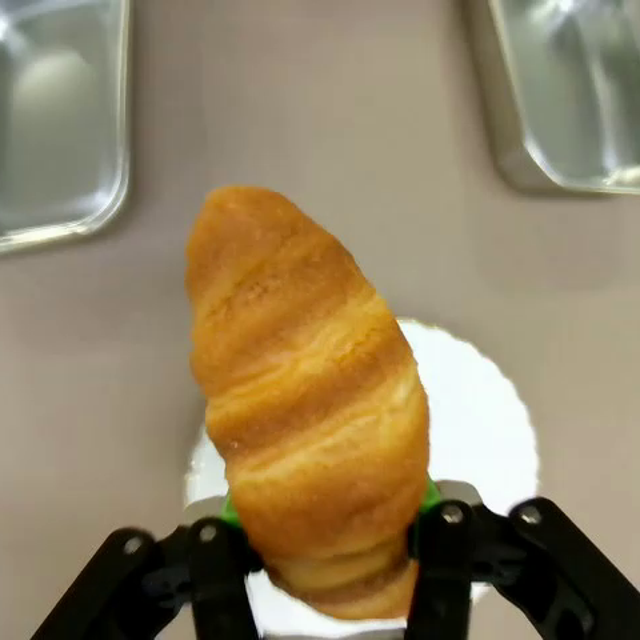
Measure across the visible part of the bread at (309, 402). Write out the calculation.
Physical span ≈ 4.9 cm
Edges: (207, 429), (418, 375)
Apparent span = √((418 − 207)² + (429 − 375)²) = 218 px
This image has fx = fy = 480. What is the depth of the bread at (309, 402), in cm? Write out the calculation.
Depth = focal length × physical span ÷ apparent span = 480 × 4.9 ÷ 218 = 10.8 cm
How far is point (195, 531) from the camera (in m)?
0.10
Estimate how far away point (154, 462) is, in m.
0.28
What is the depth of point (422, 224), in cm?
28.1
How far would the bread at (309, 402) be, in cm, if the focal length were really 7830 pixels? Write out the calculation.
Depth = focal length × physical span ÷ apparent span = 7830 × 4.9 ÷ 218 = 176.0 cm
